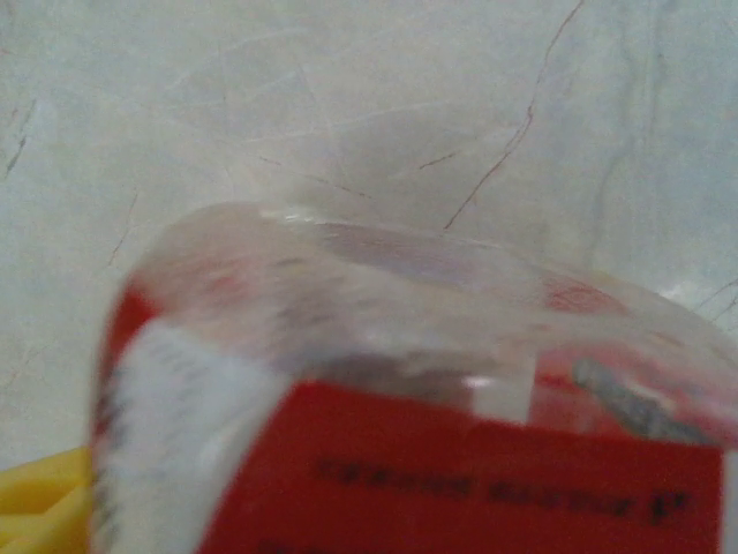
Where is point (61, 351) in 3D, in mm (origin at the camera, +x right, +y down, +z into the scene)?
(-68, 17, 102)

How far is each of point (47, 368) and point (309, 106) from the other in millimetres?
84

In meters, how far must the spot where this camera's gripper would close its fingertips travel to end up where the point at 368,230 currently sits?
0.045

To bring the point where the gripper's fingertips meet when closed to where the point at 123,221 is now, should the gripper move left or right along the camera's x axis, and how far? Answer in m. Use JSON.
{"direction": "left", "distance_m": 0.051}

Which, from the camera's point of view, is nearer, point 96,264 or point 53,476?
point 53,476

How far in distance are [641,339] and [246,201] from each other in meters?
0.078

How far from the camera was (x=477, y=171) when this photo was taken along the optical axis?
0.086m

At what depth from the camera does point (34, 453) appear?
0.109 meters

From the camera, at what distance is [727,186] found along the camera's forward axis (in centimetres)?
8.3

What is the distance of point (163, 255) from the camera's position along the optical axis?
0.094 m

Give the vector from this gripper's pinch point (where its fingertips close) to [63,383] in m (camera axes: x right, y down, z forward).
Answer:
(-0.070, -0.011, 0.011)

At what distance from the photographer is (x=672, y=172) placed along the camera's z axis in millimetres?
84

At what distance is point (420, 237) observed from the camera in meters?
0.090

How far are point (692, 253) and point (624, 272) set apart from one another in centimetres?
1.3

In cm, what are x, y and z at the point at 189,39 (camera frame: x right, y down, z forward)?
(-3.3, -4.5, 8.5)

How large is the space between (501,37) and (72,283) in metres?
0.100

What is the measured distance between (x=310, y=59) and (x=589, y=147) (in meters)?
0.055

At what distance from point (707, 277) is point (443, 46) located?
68 millimetres

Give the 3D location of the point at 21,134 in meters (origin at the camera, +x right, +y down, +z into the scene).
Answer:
(-0.070, -0.029, 0.091)

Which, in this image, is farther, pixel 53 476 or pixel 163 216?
pixel 163 216

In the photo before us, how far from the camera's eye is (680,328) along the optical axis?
89 mm

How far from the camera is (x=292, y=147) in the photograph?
8.8 cm

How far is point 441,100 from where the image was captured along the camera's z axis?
0.275 ft
